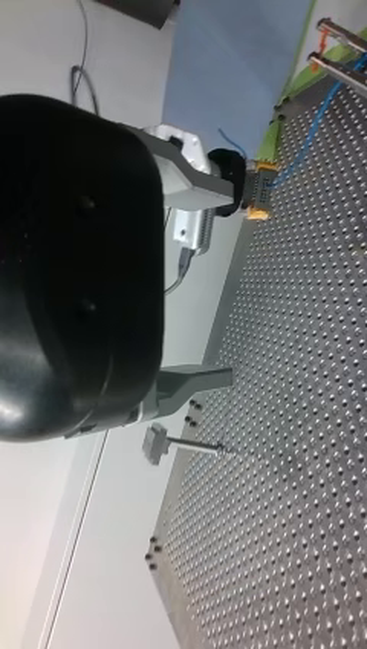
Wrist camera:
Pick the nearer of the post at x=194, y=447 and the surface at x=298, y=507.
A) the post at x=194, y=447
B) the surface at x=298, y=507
B
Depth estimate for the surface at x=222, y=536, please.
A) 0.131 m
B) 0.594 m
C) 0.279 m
B
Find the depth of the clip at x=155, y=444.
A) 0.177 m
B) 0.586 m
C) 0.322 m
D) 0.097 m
B
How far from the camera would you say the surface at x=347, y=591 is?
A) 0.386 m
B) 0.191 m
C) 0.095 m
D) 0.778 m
A
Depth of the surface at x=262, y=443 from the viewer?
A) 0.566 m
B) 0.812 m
A
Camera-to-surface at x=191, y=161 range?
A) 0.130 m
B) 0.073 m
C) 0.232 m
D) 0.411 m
D
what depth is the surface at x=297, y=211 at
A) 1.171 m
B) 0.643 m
B
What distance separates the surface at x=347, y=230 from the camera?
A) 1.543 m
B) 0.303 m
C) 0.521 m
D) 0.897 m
C
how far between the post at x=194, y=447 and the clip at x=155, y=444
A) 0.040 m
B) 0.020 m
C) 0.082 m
C
